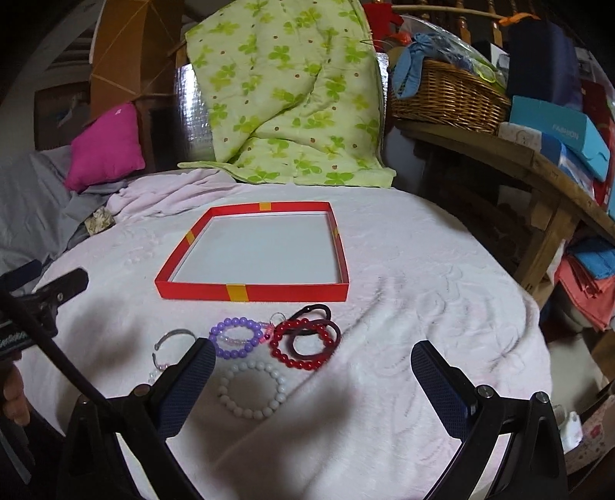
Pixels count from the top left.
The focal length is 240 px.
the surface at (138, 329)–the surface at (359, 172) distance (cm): 73.9
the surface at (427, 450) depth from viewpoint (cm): 15.0
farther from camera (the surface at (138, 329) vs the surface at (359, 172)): surface at (359, 172)
